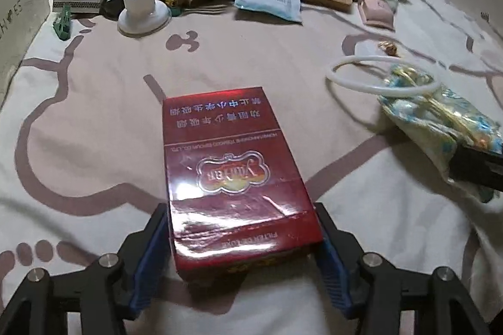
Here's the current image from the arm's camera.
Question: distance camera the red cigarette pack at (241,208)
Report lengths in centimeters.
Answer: Depth: 10 cm.

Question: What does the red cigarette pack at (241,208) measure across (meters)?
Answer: Just about 0.05 m.

